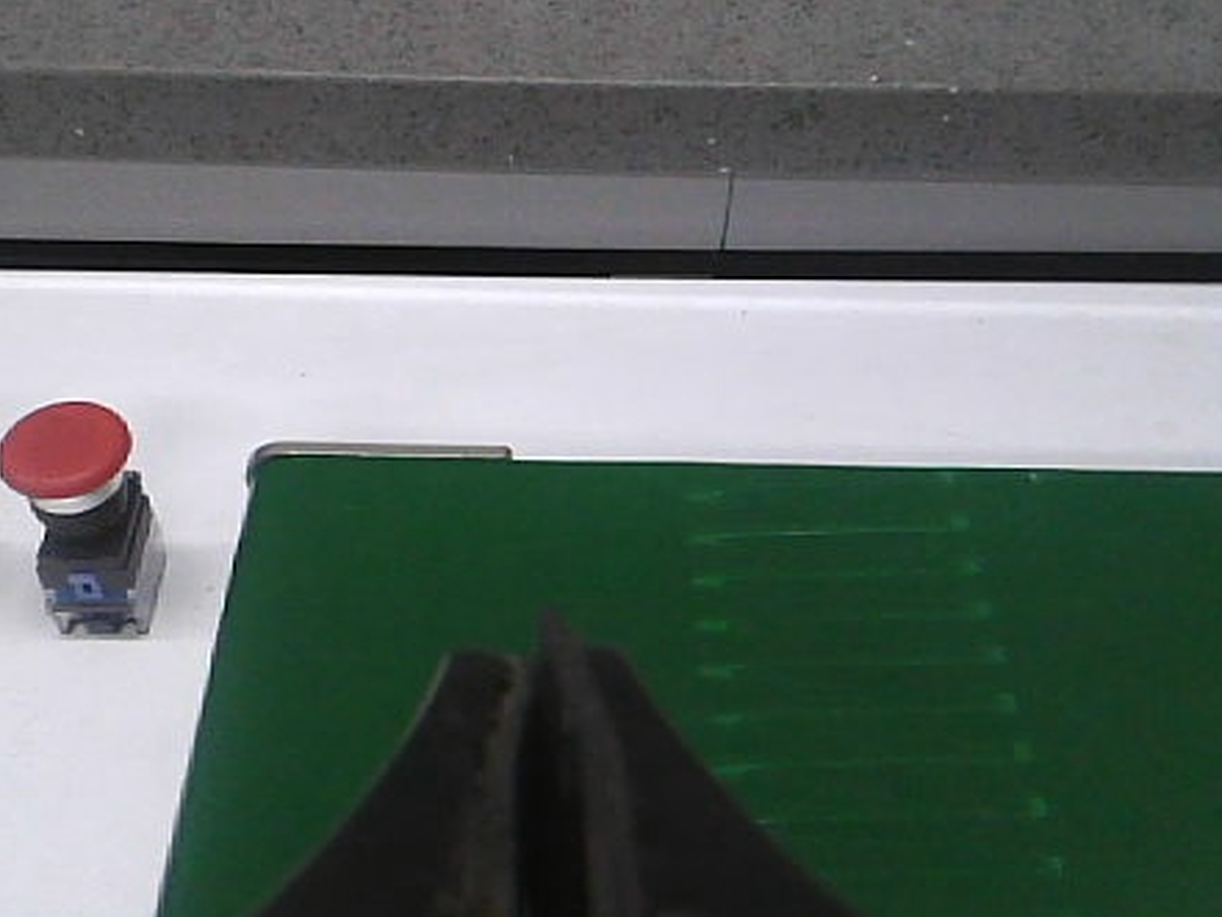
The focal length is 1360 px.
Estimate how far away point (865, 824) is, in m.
0.327
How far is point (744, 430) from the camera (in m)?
0.513
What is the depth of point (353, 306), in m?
0.563
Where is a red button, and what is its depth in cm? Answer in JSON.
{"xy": [67, 447], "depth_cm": 40.5}
